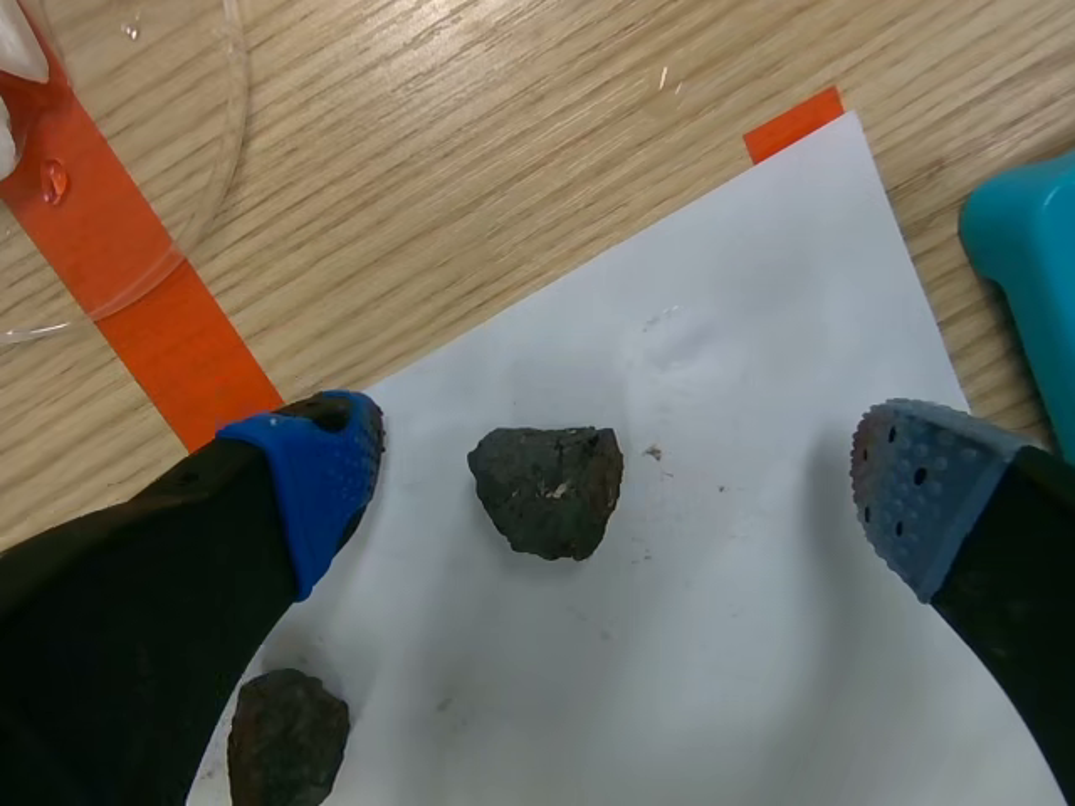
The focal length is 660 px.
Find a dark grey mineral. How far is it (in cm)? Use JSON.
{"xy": [546, 487], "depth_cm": 10.8}
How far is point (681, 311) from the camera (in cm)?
12.2
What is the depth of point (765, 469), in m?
0.131
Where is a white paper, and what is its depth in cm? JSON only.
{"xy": [765, 321], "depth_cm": 12.4}
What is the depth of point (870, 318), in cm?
12.6
